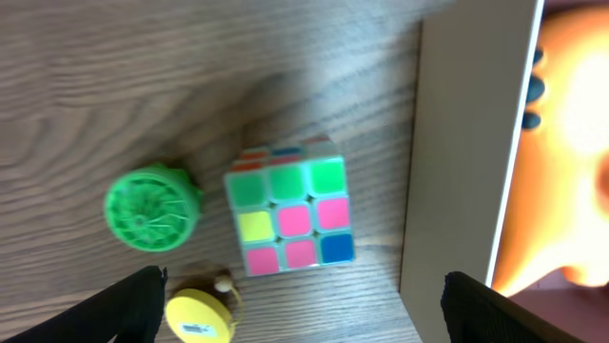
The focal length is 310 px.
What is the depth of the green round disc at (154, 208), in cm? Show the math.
Real size ≈ 5.3 cm
Edge pixels: (105, 208), (199, 208)
Size in pixels = 199 - 105 = 94 px
Distance from the camera = focal length · real size / size in pixels = 310 · 5.3 / 94 = 17.5 cm
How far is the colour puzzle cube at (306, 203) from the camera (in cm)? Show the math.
Real size ≈ 5.5 cm
Edge pixels: (233, 215), (348, 197)
Size in pixels = √((348 - 233)² + (215 - 197)²) = 116 px
Distance from the camera = focal length · real size / size in pixels = 310 · 5.5 / 116 = 14.7 cm
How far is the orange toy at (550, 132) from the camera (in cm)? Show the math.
Real size ≈ 12.5 cm
Edge pixels: (550, 19), (550, 271)
Size in pixels = 271 - 19 = 252 px
Distance from the camera = focal length · real size / size in pixels = 310 · 12.5 / 252 = 15.4 cm
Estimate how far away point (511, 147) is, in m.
0.107
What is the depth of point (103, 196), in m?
0.201
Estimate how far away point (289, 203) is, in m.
0.147
